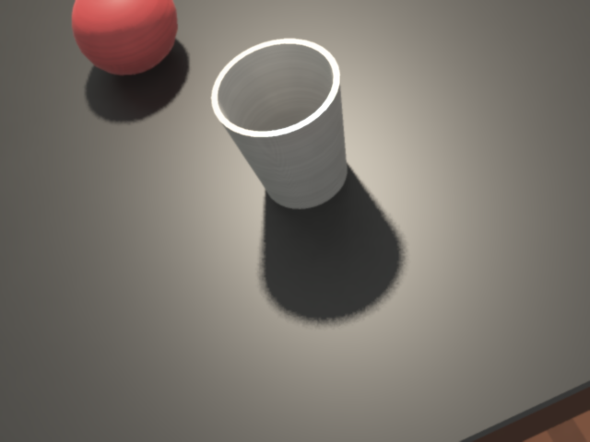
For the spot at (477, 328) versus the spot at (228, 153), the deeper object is the spot at (228, 153).
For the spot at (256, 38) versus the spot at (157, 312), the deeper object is the spot at (256, 38).
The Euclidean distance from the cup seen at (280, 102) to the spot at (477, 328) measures 18 cm.
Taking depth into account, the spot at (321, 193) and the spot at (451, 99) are 11 cm apart.
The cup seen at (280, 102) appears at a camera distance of 68 cm.
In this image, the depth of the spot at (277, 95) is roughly 68 cm.
